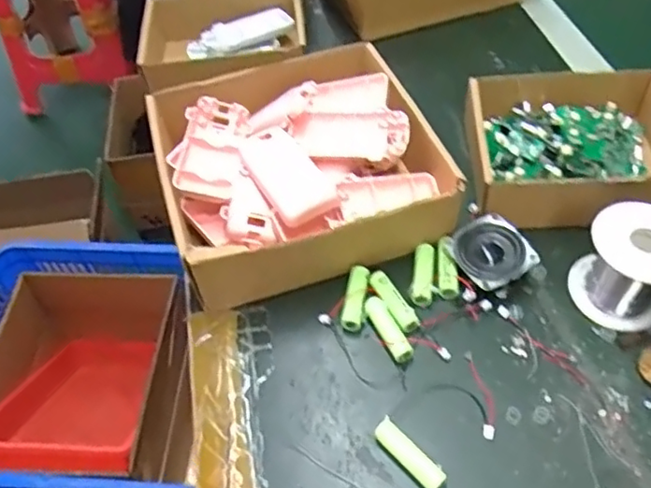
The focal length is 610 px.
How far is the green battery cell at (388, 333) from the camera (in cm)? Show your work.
Edges: (368, 297), (408, 361)
Actual size ≈ 5.4 cm
Apparent size = √((408 − 368)² + (361 − 297)²) = 75 px
Distance = focal length × actual size ÷ apparent size = 610 × 5.4 ÷ 75 = 43.9 cm
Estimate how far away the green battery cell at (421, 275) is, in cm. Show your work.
Edges: (423, 243), (419, 307)
Actual size ≈ 4.9 cm
Apparent size = √((423 − 419)² + (307 − 243)²) = 64 px
Distance = focal length × actual size ÷ apparent size = 610 × 4.9 ÷ 64 = 46.7 cm
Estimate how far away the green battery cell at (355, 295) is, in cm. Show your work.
Edges: (359, 265), (350, 332)
Actual size ≈ 5.1 cm
Apparent size = √((359 − 350)² + (332 − 265)²) = 68 px
Distance = focal length × actual size ÷ apparent size = 610 × 5.1 ÷ 68 = 45.8 cm
